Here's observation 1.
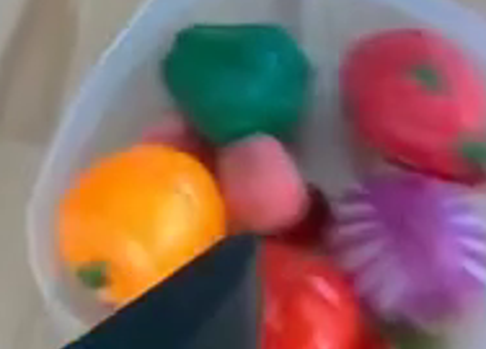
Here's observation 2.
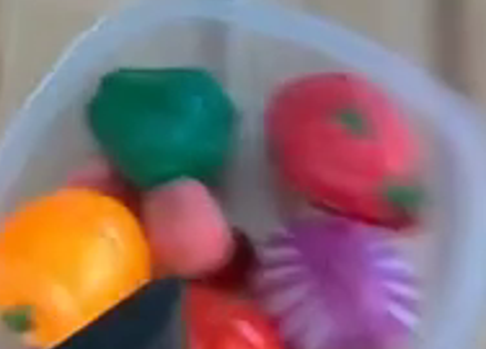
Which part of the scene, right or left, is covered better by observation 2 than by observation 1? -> right
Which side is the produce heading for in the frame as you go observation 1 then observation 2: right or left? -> left
